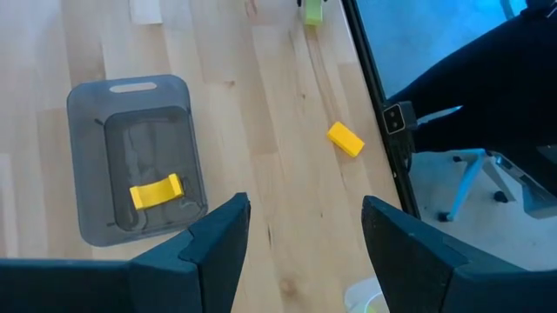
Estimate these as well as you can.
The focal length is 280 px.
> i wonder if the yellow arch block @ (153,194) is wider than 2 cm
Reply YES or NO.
YES
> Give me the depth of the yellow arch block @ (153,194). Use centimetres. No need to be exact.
approximately 39 cm
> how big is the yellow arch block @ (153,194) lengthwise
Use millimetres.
approximately 64 mm
